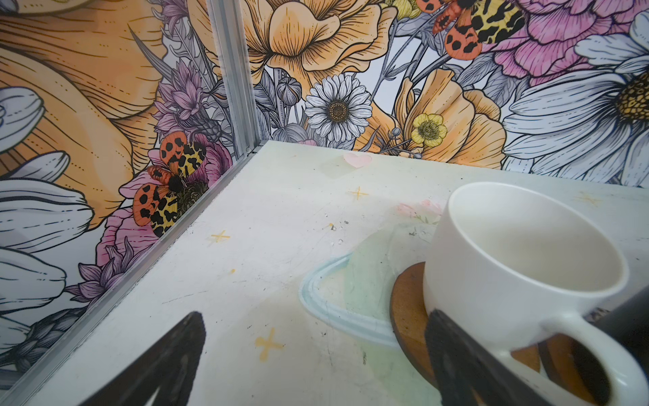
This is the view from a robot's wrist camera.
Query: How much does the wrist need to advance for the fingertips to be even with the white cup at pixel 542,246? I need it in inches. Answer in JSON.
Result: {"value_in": 2.2}
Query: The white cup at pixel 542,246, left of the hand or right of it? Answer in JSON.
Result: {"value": "right"}
